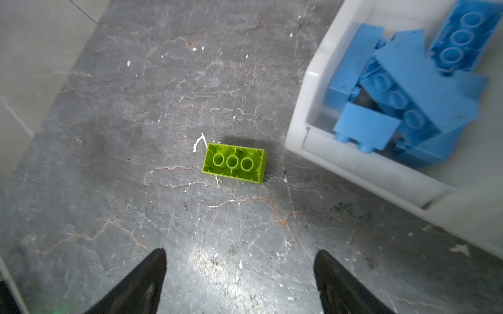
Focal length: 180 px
Operator: For someone standing across from the camera and looking straight back at it, is the blue brick @ [362, 124] to the left or right of the lime green studded plastic brick @ [233, 161]?
Robot: left
Operator: Assuming identical actual sizes, which would cover more pixels: the lime green studded plastic brick @ [233, 161] or the blue brick @ [362, 124]?
Robot: the blue brick
Operator: If the camera were focused on the lime green studded plastic brick @ [233, 161], would switching to the blue brick @ [362, 124] mean focusing nearer?
Robot: yes
Operator: To extend this photo's scene beyond the gripper, continuing away from the blue brick @ [362, 124], should I add canvas on the left or right edge?
Robot: left
